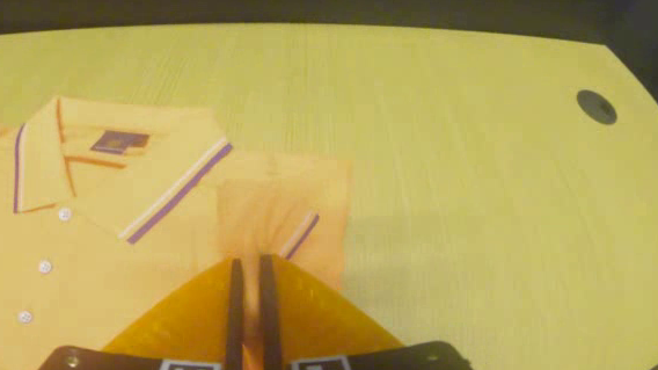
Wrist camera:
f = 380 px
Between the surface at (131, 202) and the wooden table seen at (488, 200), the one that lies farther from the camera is the wooden table seen at (488, 200).
